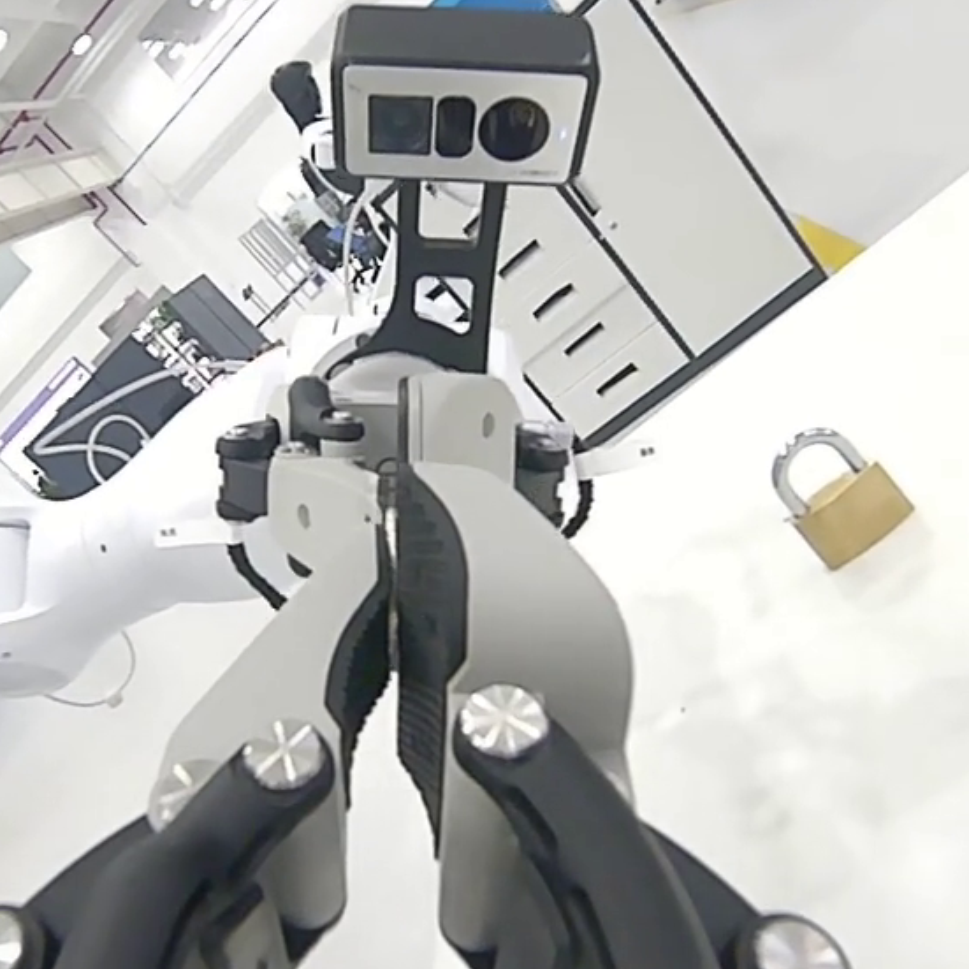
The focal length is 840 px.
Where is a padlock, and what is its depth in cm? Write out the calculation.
Location: (862, 505)
Edges: (794, 523), (871, 462)
Size in the image = √((871 − 794)² + (523 − 462)²) = 98 px
Actual size ≈ 4.1 cm
Distance from the camera = focal length × actual size / size in the image = 840 × 4.1 / 98 = 35.1 cm
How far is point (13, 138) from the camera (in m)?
6.376
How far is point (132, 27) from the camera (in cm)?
614.4
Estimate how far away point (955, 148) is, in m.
2.054
